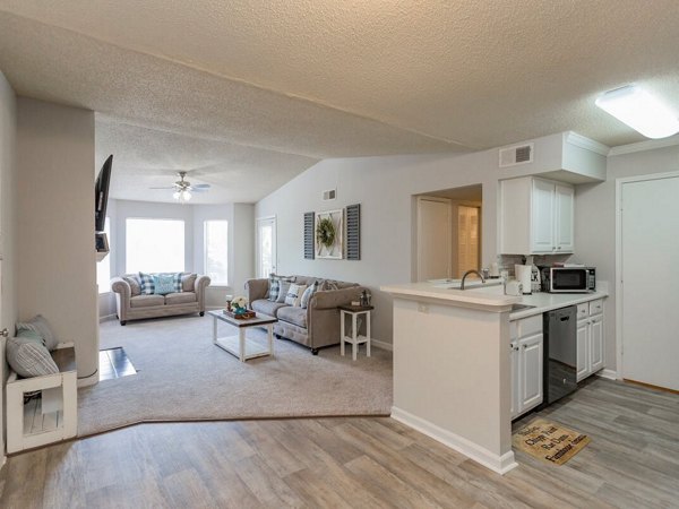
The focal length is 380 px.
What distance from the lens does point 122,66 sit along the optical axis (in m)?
2.37

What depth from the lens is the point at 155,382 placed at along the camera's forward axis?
3717 millimetres

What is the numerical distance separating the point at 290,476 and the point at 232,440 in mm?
621

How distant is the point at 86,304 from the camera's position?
11.4 feet

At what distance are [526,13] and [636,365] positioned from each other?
367cm

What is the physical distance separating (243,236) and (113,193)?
8.50 ft

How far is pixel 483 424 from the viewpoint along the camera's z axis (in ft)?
7.81

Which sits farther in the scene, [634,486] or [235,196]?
[235,196]

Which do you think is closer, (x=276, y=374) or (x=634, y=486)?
(x=634, y=486)

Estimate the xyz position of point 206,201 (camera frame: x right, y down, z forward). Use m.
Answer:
(-2.85, -1.13, 8.05)

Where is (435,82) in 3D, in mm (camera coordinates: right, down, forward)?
(609, -1099, 2396)

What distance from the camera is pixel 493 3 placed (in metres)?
1.62

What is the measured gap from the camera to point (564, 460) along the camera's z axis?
2393 mm

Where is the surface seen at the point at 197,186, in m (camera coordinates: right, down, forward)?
(-2.11, -1.02, 5.60)

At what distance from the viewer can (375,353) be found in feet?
15.8

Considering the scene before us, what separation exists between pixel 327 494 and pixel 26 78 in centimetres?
345

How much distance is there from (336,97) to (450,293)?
1585mm

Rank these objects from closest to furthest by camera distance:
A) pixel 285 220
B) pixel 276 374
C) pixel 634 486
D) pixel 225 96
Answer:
pixel 634 486 < pixel 225 96 < pixel 276 374 < pixel 285 220

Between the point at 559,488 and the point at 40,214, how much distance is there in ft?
14.1

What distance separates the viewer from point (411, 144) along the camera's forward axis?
3.95 metres

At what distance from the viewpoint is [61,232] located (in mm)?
3312

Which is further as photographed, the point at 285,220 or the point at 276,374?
the point at 285,220

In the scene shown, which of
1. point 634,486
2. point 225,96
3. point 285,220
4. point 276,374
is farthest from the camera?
point 285,220
